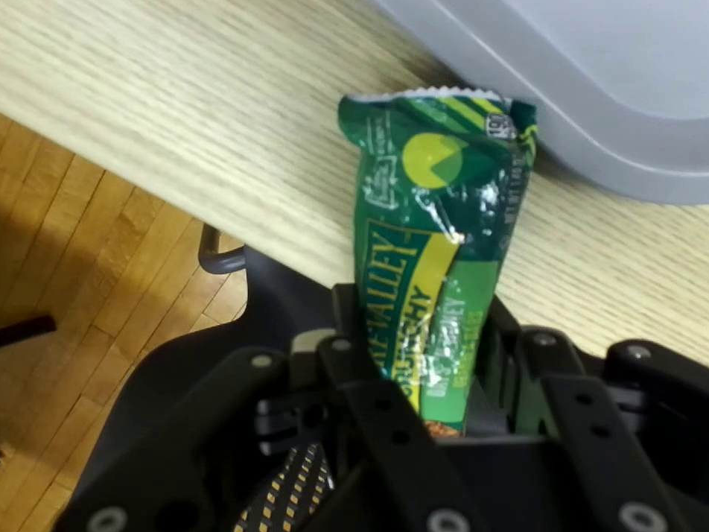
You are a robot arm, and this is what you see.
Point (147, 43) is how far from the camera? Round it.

0.16 m

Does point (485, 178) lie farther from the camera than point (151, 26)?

Nope

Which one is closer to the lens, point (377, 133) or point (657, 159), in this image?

Point (377, 133)

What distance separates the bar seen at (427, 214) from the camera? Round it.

0.13 m

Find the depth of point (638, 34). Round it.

0.15 m

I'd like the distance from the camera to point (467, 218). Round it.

0.13 m

